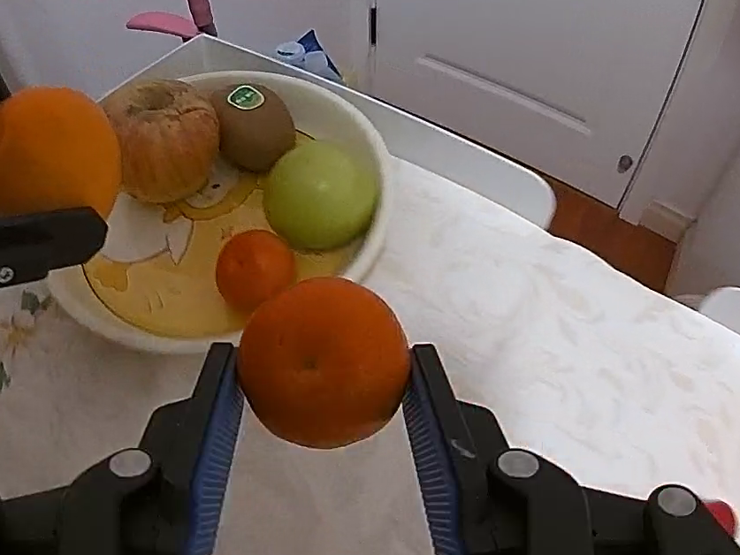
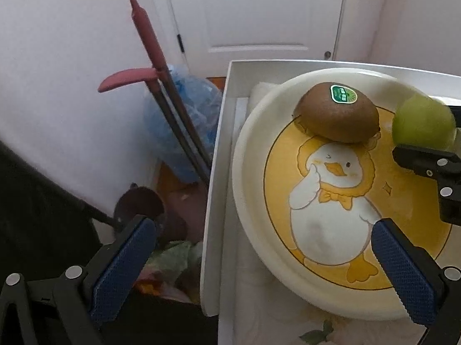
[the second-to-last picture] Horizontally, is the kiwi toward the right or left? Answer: Left
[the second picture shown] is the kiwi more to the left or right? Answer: Right
